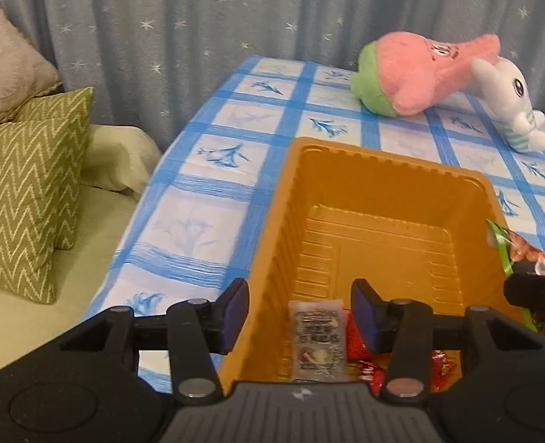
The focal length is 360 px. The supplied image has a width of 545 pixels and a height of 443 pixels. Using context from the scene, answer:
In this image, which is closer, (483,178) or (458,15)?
(483,178)

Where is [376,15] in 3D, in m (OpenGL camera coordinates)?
(0.222, 0.454, -0.664)

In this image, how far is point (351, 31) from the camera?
677mm

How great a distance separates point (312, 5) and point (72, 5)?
62.4 cm

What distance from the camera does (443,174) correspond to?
1.080ft

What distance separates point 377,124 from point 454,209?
0.216 m

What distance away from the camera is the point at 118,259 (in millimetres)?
310

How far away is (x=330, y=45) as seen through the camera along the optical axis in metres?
0.695

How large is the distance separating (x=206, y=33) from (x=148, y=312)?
2.214 feet

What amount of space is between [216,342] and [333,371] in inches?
6.07

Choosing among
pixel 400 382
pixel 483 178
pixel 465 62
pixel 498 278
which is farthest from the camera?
pixel 465 62

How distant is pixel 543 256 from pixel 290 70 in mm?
594

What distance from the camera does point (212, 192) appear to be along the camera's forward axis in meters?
0.379

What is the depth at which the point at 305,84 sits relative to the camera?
59.9cm

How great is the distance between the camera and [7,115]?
2.198 feet

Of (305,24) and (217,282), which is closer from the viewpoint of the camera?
(217,282)

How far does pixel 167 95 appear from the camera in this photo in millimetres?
833

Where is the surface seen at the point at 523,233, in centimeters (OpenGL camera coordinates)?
(30.3, -1.9, -35.3)

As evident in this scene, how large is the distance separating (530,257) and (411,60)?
1.273 feet

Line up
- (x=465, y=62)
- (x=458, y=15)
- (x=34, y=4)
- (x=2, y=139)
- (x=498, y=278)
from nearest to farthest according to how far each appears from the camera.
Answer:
(x=498, y=278) < (x=465, y=62) < (x=458, y=15) < (x=2, y=139) < (x=34, y=4)

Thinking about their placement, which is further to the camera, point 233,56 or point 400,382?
point 233,56

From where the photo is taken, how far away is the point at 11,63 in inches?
26.03

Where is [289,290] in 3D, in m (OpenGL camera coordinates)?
(0.013, -0.055, -0.281)
